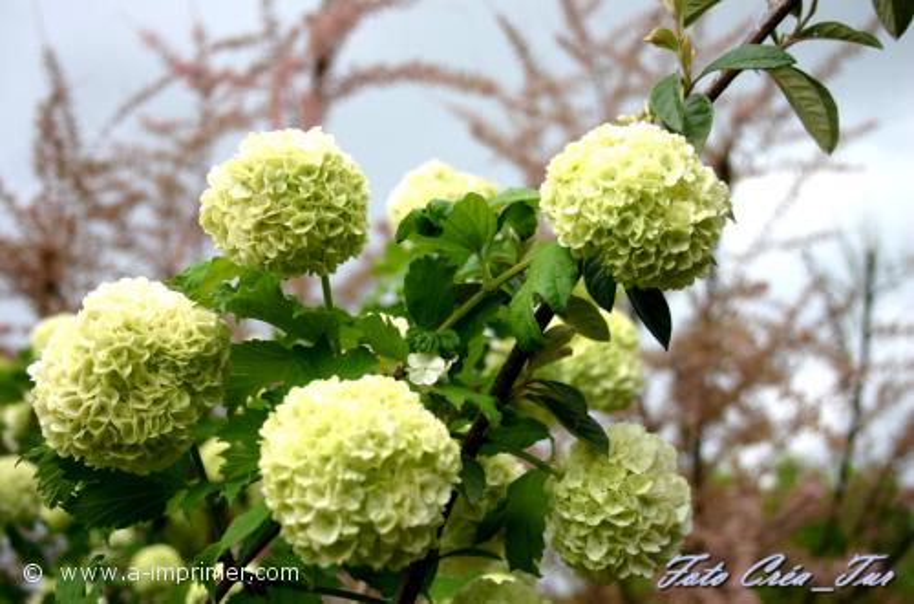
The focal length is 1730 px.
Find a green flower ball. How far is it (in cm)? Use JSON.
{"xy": [357, 473], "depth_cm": 59.2}
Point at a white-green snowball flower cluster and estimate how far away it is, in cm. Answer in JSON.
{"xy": [130, 377], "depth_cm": 66.3}
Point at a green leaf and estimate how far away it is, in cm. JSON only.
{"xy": [103, 491], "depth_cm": 69.3}
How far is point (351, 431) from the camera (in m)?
0.594
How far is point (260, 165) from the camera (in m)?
0.673
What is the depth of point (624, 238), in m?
0.629
